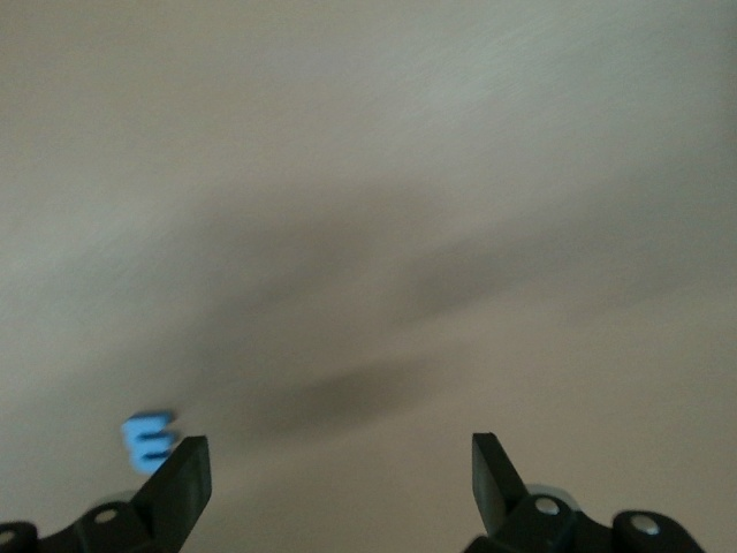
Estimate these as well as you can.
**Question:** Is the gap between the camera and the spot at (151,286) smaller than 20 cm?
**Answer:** No.

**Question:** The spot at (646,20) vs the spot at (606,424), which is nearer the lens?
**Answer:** The spot at (646,20) is nearer the lens.

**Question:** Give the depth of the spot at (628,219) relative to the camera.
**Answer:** It's 23.5 cm away.

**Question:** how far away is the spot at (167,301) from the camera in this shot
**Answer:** 25.0 cm.

